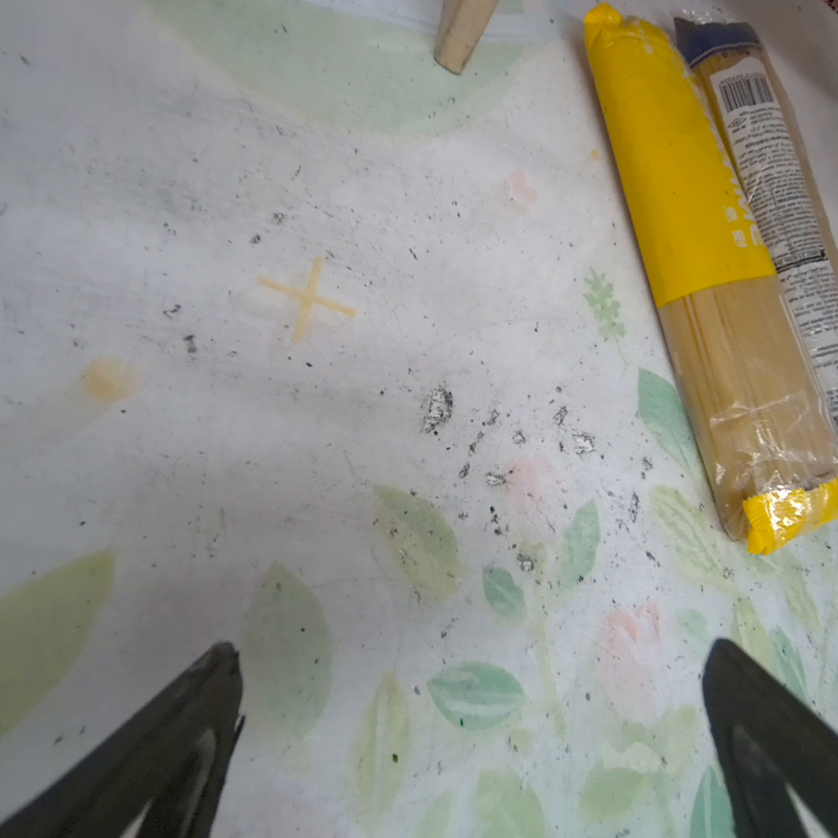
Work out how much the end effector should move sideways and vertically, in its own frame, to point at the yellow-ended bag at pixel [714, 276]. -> To center the yellow-ended bag at pixel [714, 276] on the tool axis, the gripper moves 4.7 in right and 1.4 in up.
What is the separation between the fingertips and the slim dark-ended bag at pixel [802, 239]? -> The slim dark-ended bag at pixel [802, 239] is 11.8 in away.
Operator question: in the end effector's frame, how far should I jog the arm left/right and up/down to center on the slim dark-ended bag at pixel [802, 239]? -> To center the slim dark-ended bag at pixel [802, 239] on the tool axis, the gripper moves 7.7 in right and 1.8 in up.
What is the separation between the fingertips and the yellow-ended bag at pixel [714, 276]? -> The yellow-ended bag at pixel [714, 276] is 8.3 in away.
